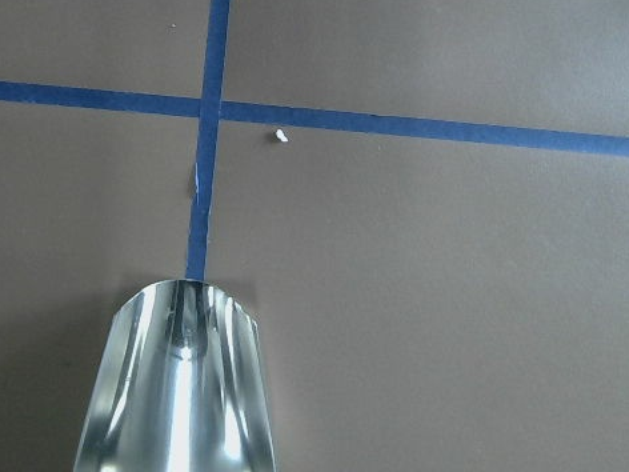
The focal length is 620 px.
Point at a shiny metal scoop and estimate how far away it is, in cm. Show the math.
Location: (204, 372)
Endpoints: (97, 376), (261, 376)
Apparent size = 261 − 97 = 164 px
True size ≈ 8.1 cm
Distance from the camera = focal length × true size ÷ apparent size = 620 × 8.1 ÷ 164 = 30.6 cm
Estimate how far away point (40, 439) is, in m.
0.32
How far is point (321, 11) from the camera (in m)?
0.32
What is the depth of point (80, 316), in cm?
31.8
